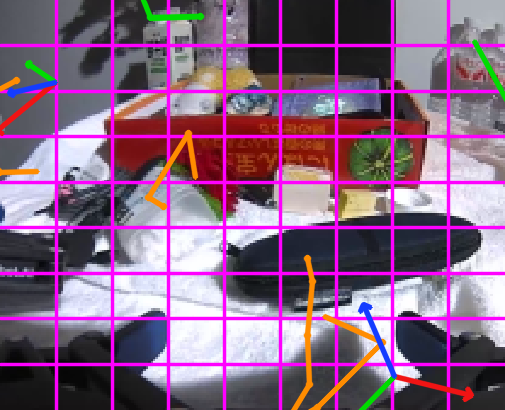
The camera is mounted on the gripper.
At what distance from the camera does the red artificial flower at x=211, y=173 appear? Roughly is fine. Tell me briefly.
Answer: About 9 inches from the camera.
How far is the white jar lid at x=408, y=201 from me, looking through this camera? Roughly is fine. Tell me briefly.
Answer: I'd say 11 inches.
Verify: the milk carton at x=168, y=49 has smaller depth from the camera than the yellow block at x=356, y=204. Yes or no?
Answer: No.
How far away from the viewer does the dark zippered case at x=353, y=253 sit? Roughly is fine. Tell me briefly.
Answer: Looks like 6 inches.
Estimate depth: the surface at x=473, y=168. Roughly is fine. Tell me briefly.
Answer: That's 12 inches.
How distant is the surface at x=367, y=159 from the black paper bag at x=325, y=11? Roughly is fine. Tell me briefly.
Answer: They're about 15 inches apart.
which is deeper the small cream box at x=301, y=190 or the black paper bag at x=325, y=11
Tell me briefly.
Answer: It would be the black paper bag.
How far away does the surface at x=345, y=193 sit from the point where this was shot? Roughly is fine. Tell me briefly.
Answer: Its depth is about 10 inches.
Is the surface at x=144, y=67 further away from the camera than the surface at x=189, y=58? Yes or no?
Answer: Yes.
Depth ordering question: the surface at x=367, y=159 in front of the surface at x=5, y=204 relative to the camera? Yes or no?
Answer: Yes.
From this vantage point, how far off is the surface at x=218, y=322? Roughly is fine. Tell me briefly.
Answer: I'd estimate 7 inches.
